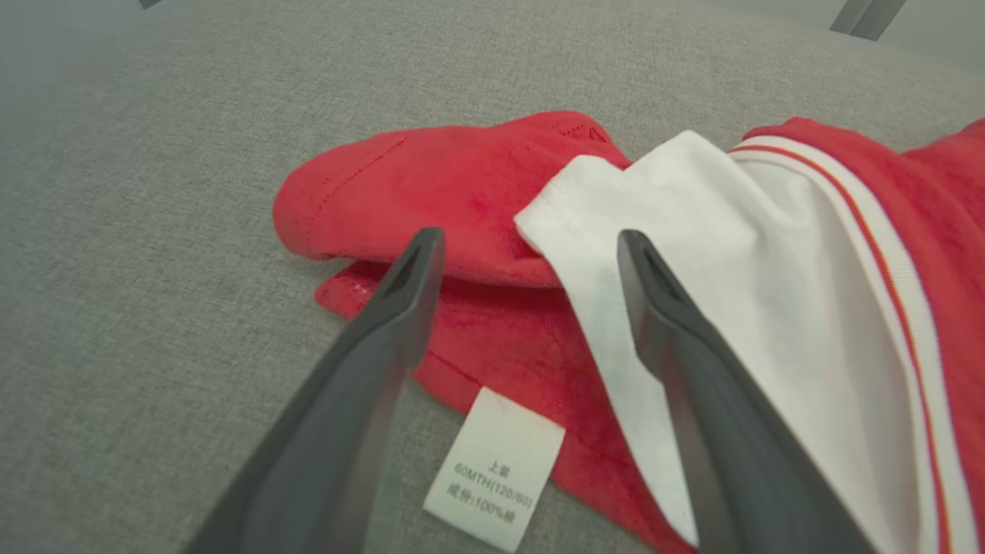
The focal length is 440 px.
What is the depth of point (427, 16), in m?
0.267
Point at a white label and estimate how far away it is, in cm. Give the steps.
Pixel: (493, 467)
Opposite edges: (451, 447), (542, 492)
Apparent size = √((542 - 451)² + (492 - 447)²) = 102 px
Physical size ≈ 2.7 cm
Depth = focal length · physical size / apparent size = 440 · 2.7 / 102 = 11.6 cm
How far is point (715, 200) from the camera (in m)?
0.136
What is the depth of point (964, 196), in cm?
14.0
